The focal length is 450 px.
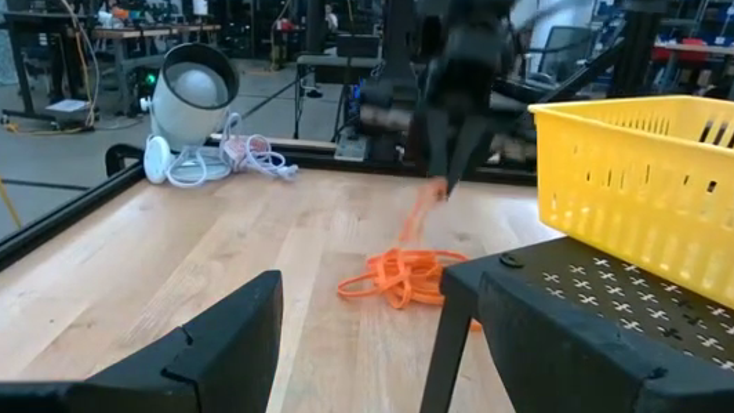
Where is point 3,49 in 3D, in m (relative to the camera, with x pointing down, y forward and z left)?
(-1.699, 4.556, 3.926)

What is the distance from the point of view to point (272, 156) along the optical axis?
28.85 inches

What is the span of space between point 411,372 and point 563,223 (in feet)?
0.594

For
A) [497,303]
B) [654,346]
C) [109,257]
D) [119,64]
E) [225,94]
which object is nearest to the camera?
[654,346]

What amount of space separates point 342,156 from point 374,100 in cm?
37.0

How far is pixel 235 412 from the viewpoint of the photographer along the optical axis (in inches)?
2.81

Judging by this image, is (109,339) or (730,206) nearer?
(730,206)

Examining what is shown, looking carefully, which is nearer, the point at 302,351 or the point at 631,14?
the point at 302,351

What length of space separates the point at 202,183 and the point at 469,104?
414 mm

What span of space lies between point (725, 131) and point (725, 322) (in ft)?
0.518

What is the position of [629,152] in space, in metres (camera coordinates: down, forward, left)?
(-0.020, 0.174, -0.099)

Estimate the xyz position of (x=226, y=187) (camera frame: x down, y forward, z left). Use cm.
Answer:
(-2.8, 65.0, 20.8)

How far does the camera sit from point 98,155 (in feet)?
11.072

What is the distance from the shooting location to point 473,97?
1.295 feet

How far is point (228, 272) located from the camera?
442 mm

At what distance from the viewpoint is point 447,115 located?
15.42 inches

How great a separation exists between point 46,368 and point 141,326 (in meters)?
0.070

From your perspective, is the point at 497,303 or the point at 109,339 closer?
the point at 497,303

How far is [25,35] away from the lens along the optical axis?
3.800m

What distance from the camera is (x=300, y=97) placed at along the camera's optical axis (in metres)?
1.266

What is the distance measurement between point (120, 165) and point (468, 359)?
0.610 m

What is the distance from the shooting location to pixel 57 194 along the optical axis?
2664mm

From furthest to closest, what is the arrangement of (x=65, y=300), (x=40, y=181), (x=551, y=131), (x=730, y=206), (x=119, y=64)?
1. (x=119, y=64)
2. (x=40, y=181)
3. (x=65, y=300)
4. (x=551, y=131)
5. (x=730, y=206)
